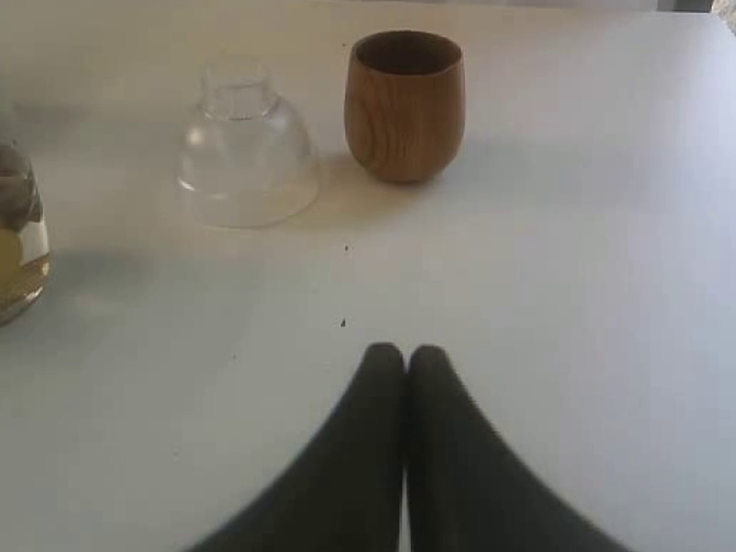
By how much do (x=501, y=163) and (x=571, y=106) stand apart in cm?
10.4

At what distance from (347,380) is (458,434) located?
9.10 inches

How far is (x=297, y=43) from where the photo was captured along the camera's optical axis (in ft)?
1.976

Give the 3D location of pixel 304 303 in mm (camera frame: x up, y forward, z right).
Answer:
(-13, 357, -32)

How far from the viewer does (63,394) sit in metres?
0.314

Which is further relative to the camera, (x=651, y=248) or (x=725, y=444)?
(x=651, y=248)

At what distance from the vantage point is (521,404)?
0.307 metres

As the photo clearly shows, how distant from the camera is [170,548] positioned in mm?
261

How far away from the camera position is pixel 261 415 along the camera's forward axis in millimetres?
304

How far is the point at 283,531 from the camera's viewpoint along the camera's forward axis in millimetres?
69

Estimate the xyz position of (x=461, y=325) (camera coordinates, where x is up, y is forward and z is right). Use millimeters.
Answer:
(-24, 343, 46)

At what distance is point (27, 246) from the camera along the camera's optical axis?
13.26 inches

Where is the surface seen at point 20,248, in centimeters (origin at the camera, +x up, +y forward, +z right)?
(1.3, 33.3, -15.9)

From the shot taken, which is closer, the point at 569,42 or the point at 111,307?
the point at 111,307

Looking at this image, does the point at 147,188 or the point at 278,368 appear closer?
the point at 278,368

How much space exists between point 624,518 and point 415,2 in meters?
0.553

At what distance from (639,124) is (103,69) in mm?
413

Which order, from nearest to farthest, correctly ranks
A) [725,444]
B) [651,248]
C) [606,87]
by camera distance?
[725,444] → [651,248] → [606,87]

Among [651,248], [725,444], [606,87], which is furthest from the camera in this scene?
[606,87]

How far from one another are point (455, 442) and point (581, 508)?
20.7 cm

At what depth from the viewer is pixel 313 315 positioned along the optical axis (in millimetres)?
349

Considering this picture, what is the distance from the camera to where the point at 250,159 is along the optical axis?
0.390 metres

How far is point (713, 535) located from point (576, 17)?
1.720ft
